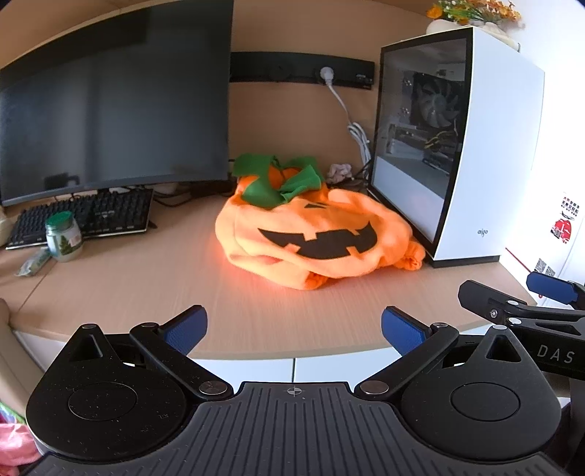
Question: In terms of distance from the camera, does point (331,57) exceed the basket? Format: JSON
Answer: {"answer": null}

Question: how far is it the white computer case located at (472,153) to point (487,220)
In cm, please. Format: JSON
Answer: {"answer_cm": 12.6}

